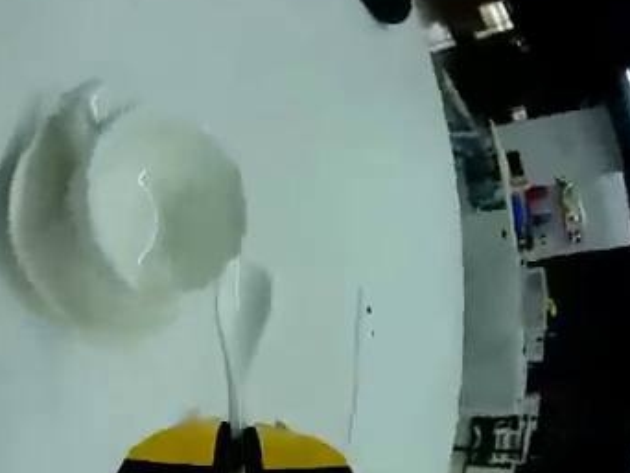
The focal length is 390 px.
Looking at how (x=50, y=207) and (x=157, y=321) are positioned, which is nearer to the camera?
(x=50, y=207)

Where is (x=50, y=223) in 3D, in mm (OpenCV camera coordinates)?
(-136, -7, 168)

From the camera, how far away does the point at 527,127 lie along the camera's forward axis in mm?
4839

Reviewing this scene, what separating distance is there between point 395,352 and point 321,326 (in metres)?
0.208

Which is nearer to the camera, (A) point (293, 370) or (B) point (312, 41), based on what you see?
(A) point (293, 370)

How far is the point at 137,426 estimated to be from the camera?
8.28 inches

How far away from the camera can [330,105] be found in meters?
0.478

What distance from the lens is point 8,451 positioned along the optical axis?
0.449 feet

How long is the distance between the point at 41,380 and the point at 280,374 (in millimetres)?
212

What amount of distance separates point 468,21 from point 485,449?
18.394 feet

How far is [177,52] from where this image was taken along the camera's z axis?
0.921ft

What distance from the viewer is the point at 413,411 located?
2.009 ft

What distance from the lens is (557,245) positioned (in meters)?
3.327

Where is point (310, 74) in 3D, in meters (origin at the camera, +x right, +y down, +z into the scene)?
(0.000, -0.199, 0.452)

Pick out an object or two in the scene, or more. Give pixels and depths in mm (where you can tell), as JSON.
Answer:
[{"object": "cup", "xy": [146, 218], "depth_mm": 226}, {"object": "white spoon", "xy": [238, 328]}, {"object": "saucer", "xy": [19, 212], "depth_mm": 153}]

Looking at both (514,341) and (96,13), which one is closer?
(96,13)

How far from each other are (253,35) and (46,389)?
0.373 meters

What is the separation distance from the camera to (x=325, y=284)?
0.410 meters
